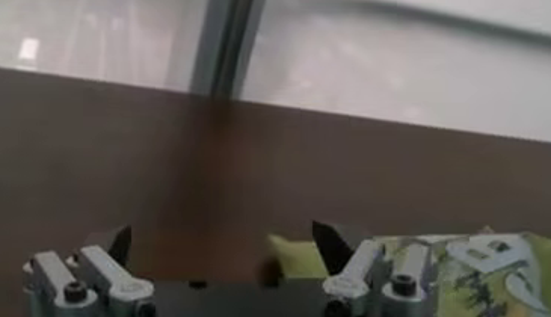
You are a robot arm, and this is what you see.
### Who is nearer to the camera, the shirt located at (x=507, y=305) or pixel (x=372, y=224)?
The shirt located at (x=507, y=305) is nearer the lens.

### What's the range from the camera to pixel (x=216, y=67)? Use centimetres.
Its depth is about 87.4 centimetres.

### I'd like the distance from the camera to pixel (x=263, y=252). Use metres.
Approximately 0.468 metres.

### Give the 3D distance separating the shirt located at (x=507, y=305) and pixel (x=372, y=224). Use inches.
approx 5.7 inches

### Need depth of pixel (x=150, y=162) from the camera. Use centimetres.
Close to 53.7 centimetres.

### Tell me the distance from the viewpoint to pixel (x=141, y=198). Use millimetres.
Roughly 480 millimetres.

